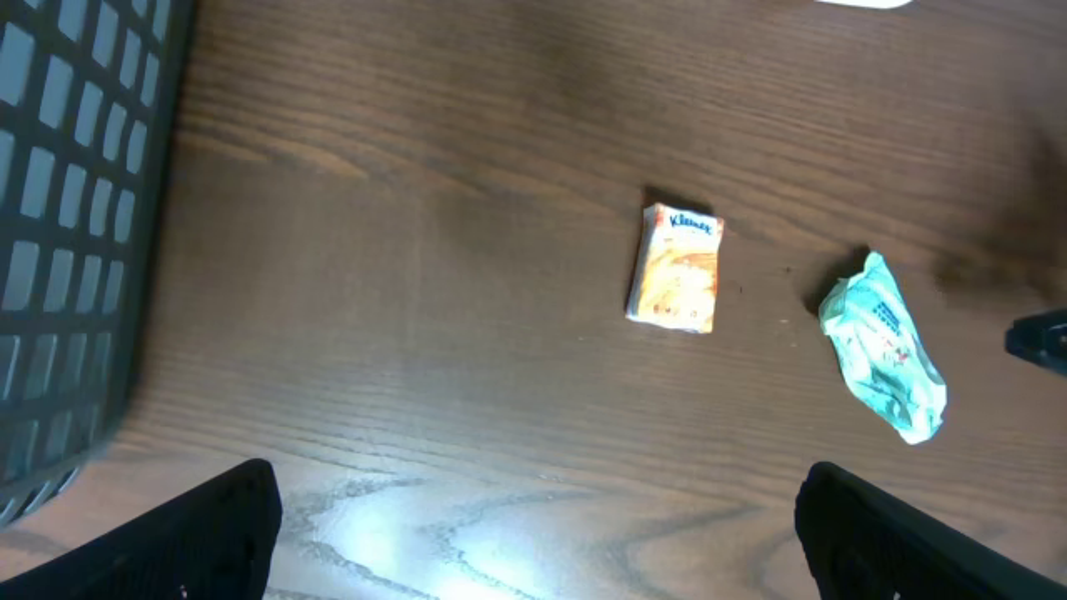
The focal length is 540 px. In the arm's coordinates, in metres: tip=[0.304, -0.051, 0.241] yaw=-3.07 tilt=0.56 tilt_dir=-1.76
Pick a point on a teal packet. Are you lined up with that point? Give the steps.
Teal packet: pixel (891, 374)
Spot straight below the gripper: (472, 386)
Error right in the image ≈ 0.266 m
Error up in the image ≈ 0.010 m
Image right, in the arm's axes = (cos(yaw), sin(yaw)) = (cos(-3.07), sin(-3.07)) = (-0.997, -0.072)
Image up, in the arm's axes = (-sin(yaw), cos(yaw)) = (0.072, -0.997)
Move = error right · image right + error up · image up = 0.266 · (-0.997, -0.072) + 0.010 · (0.072, -0.997) = (-0.264, -0.029) m
New position = tip + move = (0.304, -0.051) + (-0.264, -0.029) = (0.040, -0.080) m
Distance to move = √((-0.264)² + (-0.029)²) = 0.266 m
Lined up (within 0.02 m)? 0.266 ≥ 0.02, so no
